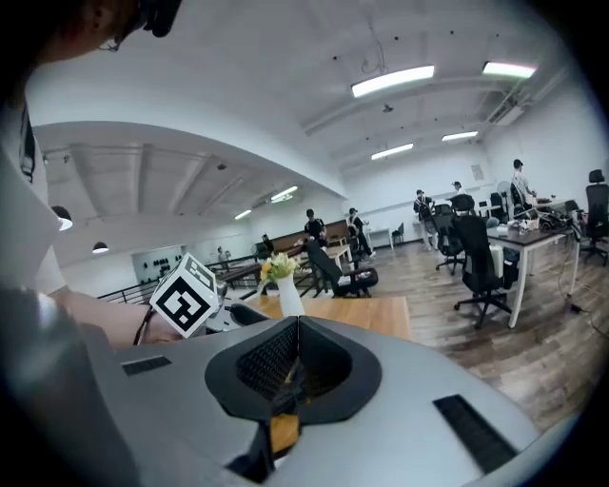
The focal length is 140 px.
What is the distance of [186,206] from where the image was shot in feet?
15.37

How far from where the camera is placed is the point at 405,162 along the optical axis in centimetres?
398.3

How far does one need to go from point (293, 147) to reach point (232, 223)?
529.3 cm

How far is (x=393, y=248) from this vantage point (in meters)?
4.52

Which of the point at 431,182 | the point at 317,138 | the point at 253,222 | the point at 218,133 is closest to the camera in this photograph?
the point at 218,133

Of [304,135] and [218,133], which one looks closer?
[218,133]

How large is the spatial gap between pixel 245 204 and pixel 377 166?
18.004 feet

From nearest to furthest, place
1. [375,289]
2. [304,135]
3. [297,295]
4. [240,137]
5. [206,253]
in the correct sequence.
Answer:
[297,295] → [240,137] → [375,289] → [304,135] → [206,253]

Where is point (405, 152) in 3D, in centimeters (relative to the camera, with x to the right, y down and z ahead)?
(354.5, -314.2, 389.4)

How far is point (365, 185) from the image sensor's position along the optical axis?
482.3 cm

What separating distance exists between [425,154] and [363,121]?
9.527 feet

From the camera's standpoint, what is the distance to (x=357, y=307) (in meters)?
0.64

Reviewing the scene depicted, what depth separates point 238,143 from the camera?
1.24 m

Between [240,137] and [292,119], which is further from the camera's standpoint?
[292,119]

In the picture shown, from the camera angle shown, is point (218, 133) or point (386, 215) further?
point (386, 215)

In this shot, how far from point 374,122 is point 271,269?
166.28 inches

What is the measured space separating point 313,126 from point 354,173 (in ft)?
9.24

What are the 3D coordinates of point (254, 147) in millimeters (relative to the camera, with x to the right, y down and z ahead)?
(-565, -1094, 1432)

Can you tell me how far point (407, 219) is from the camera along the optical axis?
4.47 m

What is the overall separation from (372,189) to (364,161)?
1.05 meters

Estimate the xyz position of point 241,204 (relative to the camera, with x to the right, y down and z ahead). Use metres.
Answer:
(-2.821, -1.718, 6.090)

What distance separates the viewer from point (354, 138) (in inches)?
131.47

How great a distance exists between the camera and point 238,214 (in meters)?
6.38
